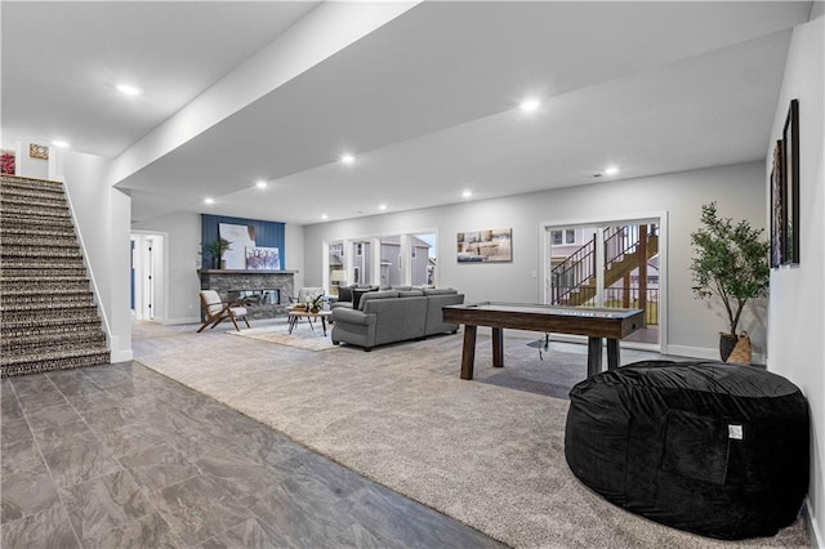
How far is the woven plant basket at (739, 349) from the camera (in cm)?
450.0
